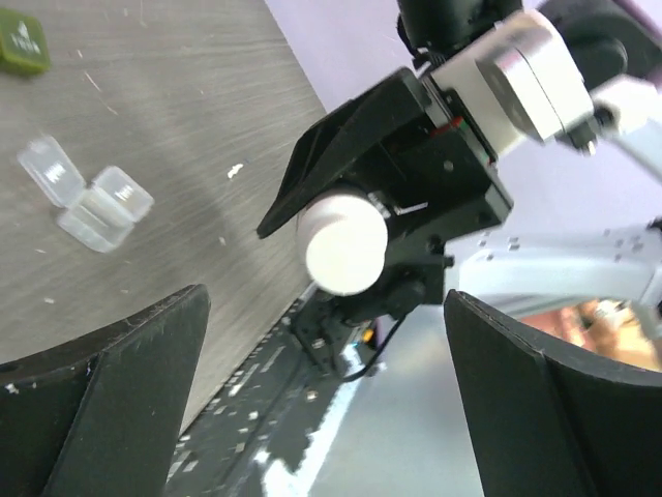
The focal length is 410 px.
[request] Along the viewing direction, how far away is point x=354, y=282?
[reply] The camera sees point x=354, y=282 at a depth of 8.0 in.
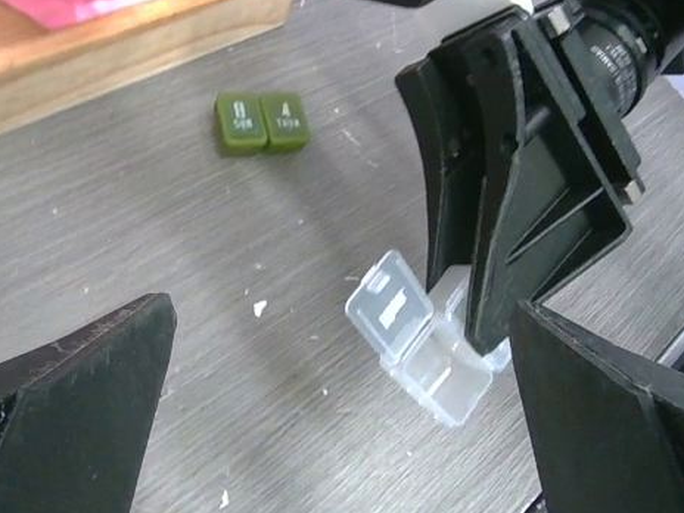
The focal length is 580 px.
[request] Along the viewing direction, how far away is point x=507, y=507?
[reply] The camera sees point x=507, y=507 at a depth of 13.5 in.
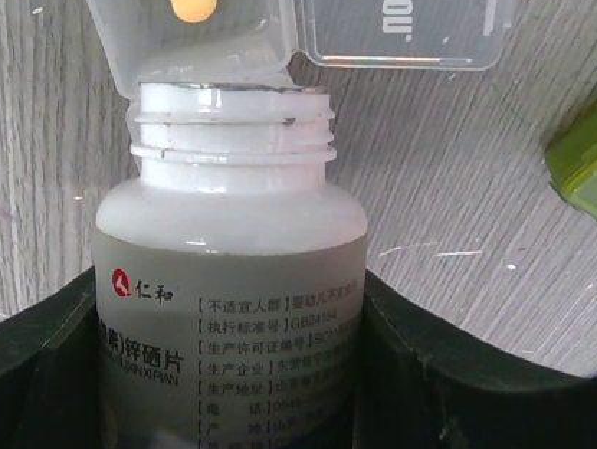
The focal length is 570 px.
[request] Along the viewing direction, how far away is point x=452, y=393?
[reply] The camera sees point x=452, y=393 at a depth of 2.5 in.
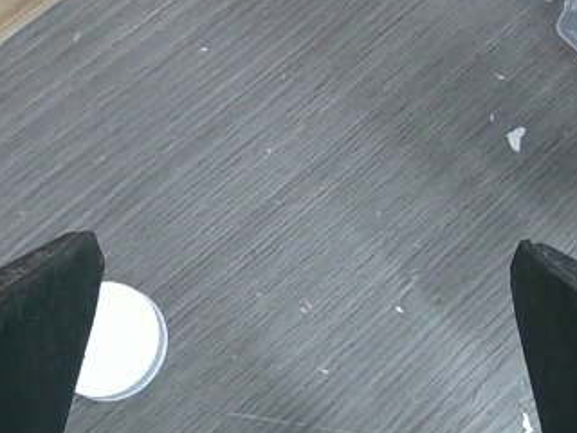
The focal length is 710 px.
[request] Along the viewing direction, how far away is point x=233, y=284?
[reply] The camera sees point x=233, y=284 at a depth of 10.2 in.
